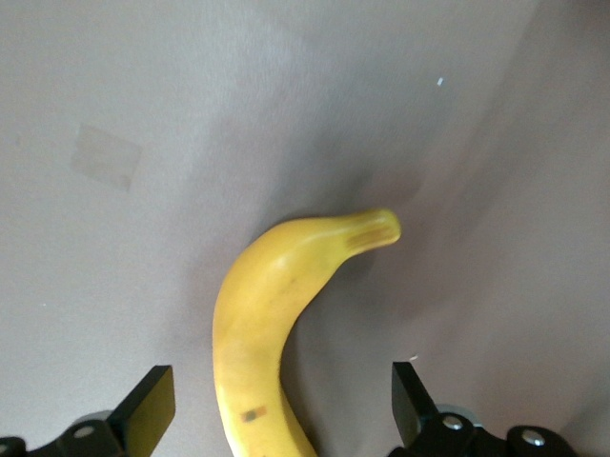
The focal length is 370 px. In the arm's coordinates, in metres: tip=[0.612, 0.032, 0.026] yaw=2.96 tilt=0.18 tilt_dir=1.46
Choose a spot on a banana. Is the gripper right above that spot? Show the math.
Banana: pixel (272, 325)
Spot straight below the gripper: (285, 364)
Offset right in the image ≈ -0.004 m
Offset up in the image ≈ 0.024 m
Image right, in the arm's axes = (cos(yaw), sin(yaw)) = (cos(2.96), sin(2.96)) = (-0.984, 0.181)
Image up, in the arm's axes = (-sin(yaw), cos(yaw)) = (-0.181, -0.984)
Move = offset right × image right + offset up × image up = -0.004 × (-0.984, 0.181) + 0.024 × (-0.181, -0.984) = (0.000, -0.024) m
Target = tip + move = (0.612, 0.032) + (0.000, -0.024) = (0.612, 0.008) m
Length of the move = √(0.000² + (-0.024)²) = 0.024 m
Lined up (within 0.02 m)? 0.024 ≥ 0.02, so no
